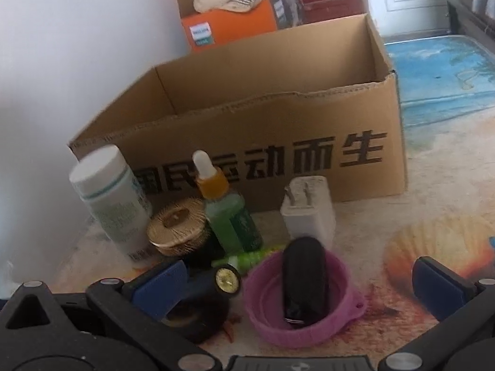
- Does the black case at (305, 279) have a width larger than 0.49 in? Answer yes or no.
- Yes
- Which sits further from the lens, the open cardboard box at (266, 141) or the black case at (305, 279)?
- The open cardboard box
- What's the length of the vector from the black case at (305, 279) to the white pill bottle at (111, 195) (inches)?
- 6.2 in
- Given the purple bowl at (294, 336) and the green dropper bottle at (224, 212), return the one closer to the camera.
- The purple bowl
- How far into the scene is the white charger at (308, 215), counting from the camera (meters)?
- 0.228 m
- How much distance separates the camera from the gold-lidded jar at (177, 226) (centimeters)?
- 25.4 cm
